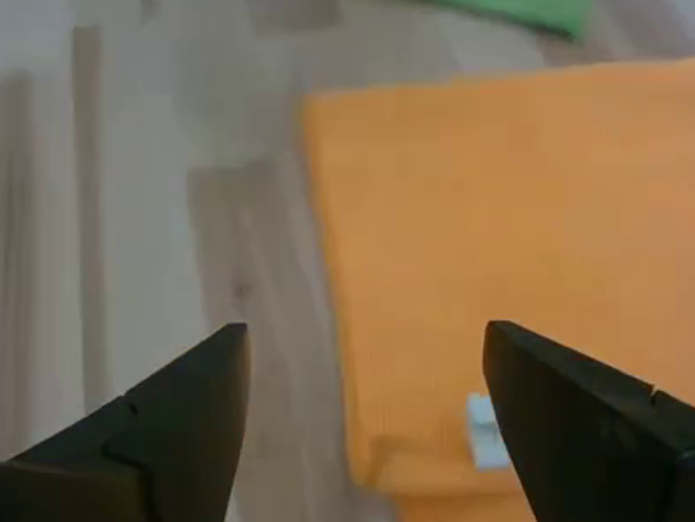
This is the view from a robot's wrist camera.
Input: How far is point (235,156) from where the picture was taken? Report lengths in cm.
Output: 23.7
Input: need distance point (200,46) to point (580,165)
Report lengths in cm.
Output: 18.1
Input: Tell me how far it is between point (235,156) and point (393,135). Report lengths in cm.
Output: 6.8
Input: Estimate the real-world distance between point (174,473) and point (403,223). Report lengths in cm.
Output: 17.2
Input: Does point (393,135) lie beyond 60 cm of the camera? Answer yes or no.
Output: No
